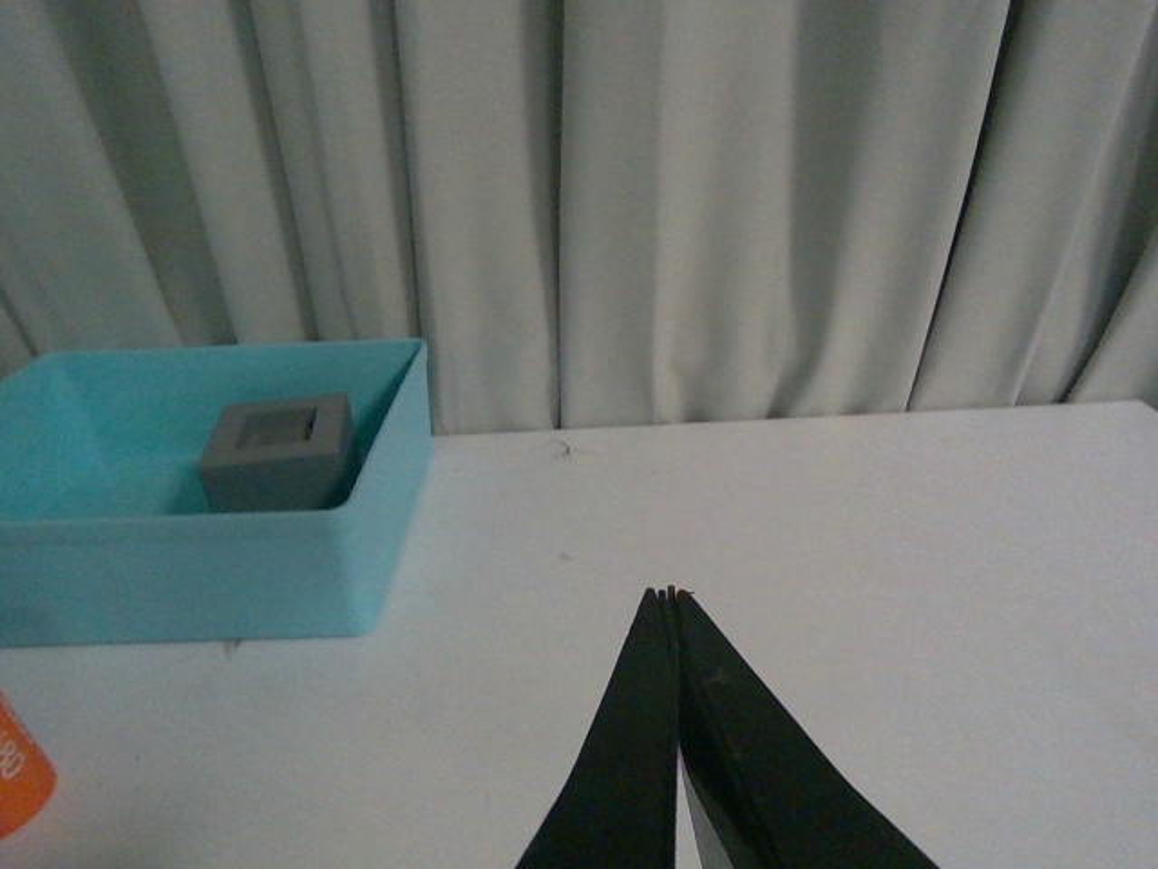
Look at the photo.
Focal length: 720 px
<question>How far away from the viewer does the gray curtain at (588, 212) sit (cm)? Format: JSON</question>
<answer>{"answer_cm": 54.4}</answer>
